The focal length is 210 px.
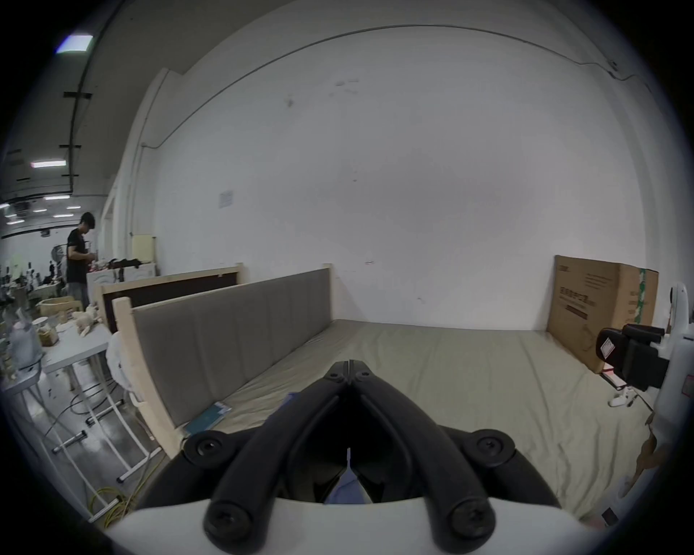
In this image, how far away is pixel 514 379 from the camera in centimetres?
55.3

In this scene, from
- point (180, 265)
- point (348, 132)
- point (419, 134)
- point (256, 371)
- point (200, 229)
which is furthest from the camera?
point (180, 265)

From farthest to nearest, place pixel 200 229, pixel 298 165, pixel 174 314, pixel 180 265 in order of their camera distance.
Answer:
pixel 180 265
pixel 200 229
pixel 298 165
pixel 174 314

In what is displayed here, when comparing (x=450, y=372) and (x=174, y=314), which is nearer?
(x=174, y=314)

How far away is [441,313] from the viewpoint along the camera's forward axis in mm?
1169

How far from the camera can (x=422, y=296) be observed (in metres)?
1.199

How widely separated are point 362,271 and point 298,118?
4.446 ft

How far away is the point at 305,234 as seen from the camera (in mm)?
1417

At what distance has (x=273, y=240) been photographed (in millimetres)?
1519

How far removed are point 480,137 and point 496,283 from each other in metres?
0.926

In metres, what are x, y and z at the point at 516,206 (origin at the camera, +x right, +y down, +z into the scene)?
(1.018, -0.437, 0.914)

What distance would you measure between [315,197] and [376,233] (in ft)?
1.678

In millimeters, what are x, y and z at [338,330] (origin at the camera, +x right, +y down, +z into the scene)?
(-54, 304, 1187)

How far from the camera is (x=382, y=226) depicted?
1.226 meters

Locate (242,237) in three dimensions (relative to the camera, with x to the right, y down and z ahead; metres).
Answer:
(-0.917, -0.358, 1.628)

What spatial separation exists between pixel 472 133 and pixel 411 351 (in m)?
1.354

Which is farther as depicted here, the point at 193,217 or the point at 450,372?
the point at 193,217

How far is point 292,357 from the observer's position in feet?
2.801

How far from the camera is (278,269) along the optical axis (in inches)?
60.46

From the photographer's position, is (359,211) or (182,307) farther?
(359,211)

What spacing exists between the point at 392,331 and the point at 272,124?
1924mm

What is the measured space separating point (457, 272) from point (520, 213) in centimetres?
56.4

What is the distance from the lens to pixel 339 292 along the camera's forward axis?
138.6 centimetres
